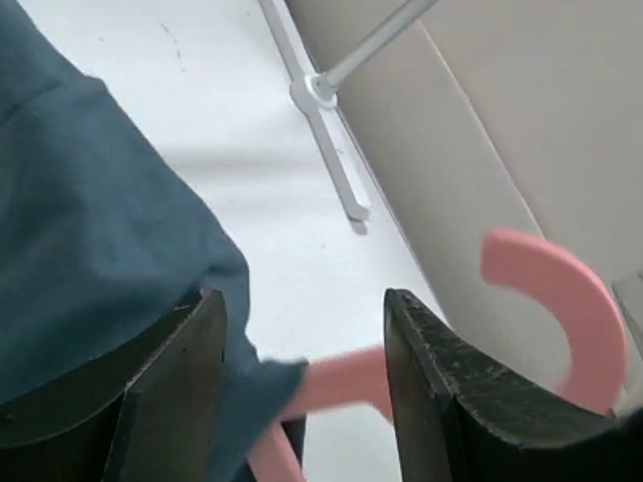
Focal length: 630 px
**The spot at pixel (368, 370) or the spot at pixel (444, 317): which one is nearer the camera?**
The spot at pixel (368, 370).

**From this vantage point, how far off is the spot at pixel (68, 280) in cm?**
About 16.3 centimeters.

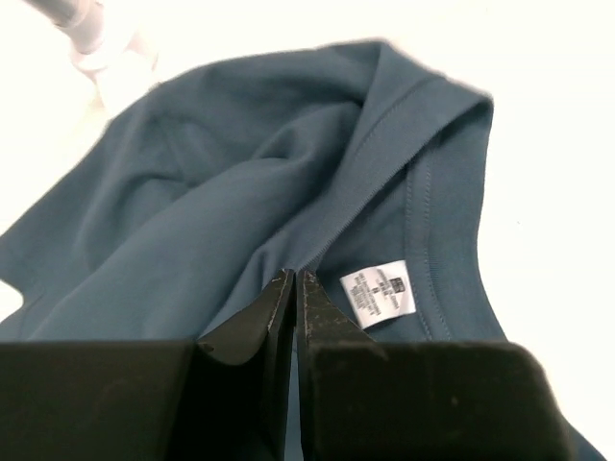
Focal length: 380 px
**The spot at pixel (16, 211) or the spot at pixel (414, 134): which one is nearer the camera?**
The spot at pixel (414, 134).

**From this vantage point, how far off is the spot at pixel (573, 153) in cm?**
About 16.4 centimeters.

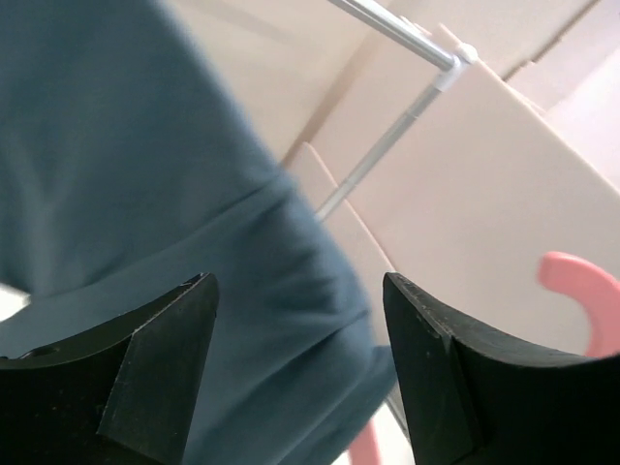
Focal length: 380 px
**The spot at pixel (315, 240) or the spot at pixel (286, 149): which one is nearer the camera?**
The spot at pixel (315, 240).

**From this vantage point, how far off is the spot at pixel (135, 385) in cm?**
About 8.2 centimeters.

